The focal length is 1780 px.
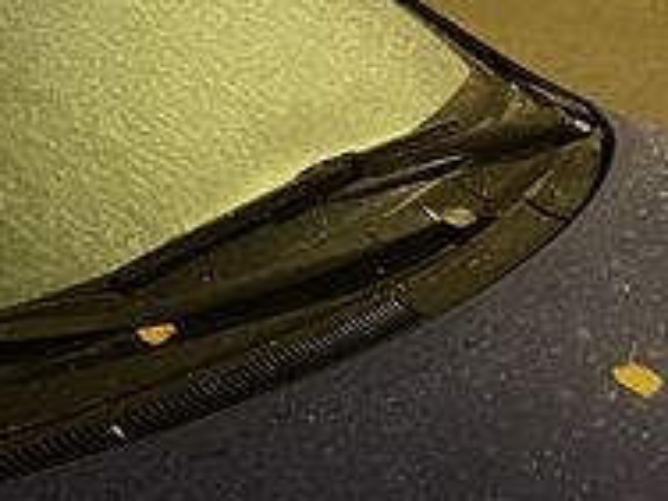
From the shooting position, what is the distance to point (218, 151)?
215 cm

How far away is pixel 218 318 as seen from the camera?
71.7 inches

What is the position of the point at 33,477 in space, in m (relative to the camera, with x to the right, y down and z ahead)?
(-0.26, 0.20, 1.51)

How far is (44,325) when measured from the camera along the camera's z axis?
1721mm

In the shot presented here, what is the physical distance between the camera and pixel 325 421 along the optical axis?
65.9 inches

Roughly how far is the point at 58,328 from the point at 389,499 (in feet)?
1.23

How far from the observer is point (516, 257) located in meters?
2.09

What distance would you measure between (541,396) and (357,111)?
2.23ft

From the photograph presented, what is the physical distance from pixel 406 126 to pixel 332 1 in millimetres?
346

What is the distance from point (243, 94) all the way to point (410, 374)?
63 centimetres

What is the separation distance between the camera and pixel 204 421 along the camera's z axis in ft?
5.40

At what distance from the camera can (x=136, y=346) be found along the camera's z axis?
1.75m

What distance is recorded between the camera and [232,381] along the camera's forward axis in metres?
1.71

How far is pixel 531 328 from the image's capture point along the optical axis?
6.28ft

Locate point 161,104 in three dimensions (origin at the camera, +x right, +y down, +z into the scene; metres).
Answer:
(-0.21, -0.18, 2.19)

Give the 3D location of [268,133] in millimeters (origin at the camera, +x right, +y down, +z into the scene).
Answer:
(-82, -145, 2225)
